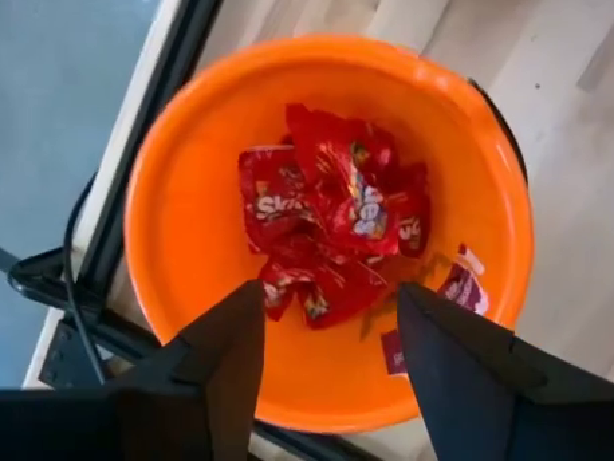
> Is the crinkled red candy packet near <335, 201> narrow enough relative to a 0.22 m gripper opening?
yes
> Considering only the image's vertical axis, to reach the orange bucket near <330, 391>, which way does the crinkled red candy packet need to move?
down
